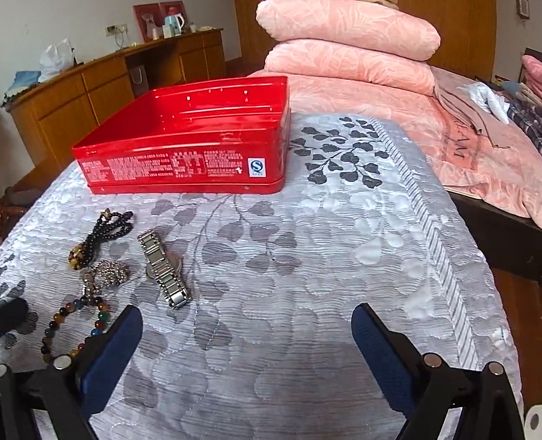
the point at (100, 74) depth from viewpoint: 124.6 centimeters
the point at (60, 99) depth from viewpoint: 104.2 centimeters
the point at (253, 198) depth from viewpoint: 25.4 centimeters
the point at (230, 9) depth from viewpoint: 298.9 centimeters
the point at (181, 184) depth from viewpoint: 25.3 centimeters
